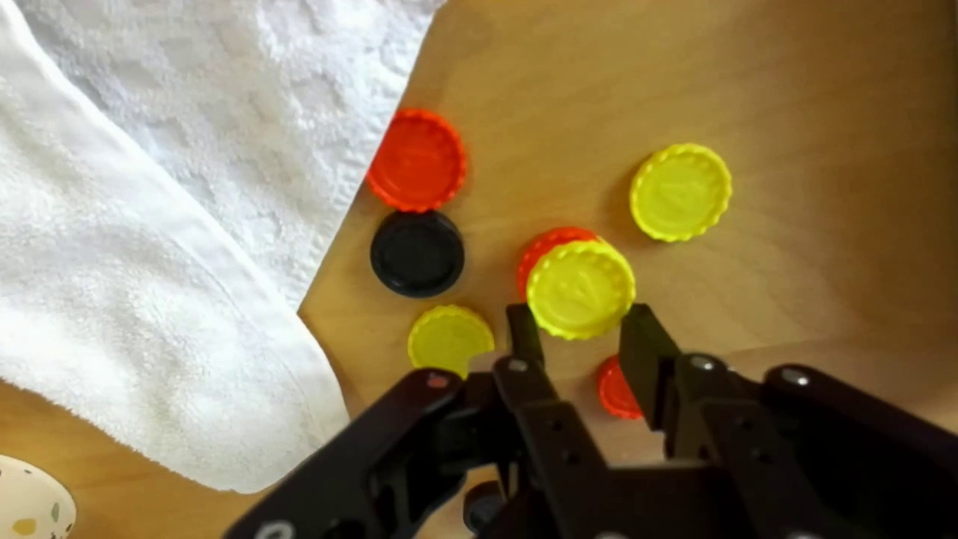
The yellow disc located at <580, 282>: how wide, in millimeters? Something like 32 millimeters.
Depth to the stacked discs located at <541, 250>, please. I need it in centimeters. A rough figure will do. It's 17 centimeters away.
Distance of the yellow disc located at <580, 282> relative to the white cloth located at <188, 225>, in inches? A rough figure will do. About 5 inches.
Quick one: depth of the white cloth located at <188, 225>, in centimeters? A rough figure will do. I'd estimate 17 centimeters.
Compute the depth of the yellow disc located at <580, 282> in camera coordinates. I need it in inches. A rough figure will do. Around 6 inches.
